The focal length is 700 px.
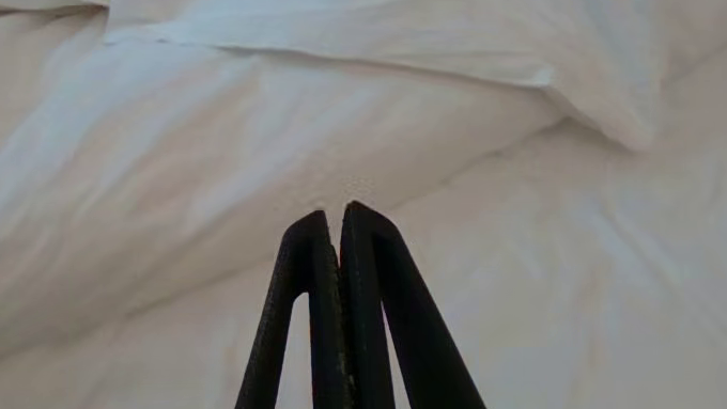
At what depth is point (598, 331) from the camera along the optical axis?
0.462m

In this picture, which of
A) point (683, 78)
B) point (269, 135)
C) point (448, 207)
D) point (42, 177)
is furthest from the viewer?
point (683, 78)

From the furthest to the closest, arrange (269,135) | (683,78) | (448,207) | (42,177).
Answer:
(683,78), (448,207), (269,135), (42,177)

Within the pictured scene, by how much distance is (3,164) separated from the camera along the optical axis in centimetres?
32.3

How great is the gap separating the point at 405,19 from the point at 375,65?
0.033 m

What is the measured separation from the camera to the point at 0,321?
306 millimetres

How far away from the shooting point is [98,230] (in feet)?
1.075

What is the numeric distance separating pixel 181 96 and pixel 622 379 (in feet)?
1.039

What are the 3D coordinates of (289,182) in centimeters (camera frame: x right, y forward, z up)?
(-4.3, 39.2, 1.2)

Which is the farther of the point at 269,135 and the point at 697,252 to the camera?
the point at 697,252

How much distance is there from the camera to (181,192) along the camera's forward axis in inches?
14.12

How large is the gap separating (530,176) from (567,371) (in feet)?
0.507

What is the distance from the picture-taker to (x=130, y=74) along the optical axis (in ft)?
1.303

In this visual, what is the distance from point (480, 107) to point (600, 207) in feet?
0.425

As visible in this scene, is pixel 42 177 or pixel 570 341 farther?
pixel 570 341

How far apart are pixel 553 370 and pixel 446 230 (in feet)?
0.364

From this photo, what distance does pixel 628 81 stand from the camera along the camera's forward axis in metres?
0.540

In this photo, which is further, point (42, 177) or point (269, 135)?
point (269, 135)

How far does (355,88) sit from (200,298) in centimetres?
16.1

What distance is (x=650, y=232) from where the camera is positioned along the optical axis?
53.5cm

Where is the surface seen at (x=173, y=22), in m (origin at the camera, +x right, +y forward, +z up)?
(-0.121, 0.439, 0.115)

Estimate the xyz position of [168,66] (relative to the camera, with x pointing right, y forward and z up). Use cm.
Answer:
(-11.6, 40.8, 8.2)

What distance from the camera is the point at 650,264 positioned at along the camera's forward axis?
514 millimetres
